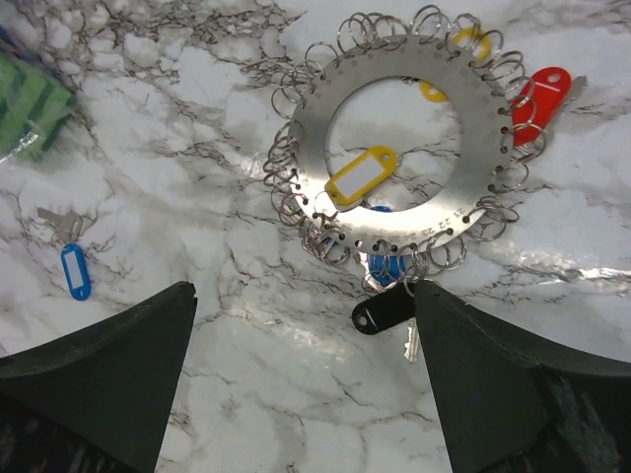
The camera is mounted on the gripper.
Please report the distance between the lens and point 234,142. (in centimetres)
It's roughly 28.2 cm from the lens.
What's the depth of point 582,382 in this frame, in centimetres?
Its depth is about 5.4 cm.
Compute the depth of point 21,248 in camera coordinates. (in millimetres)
344 mm or so.
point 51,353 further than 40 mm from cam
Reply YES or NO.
YES
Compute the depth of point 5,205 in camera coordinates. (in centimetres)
35.2 cm.
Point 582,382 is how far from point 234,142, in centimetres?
Somewhere around 26.4 cm.
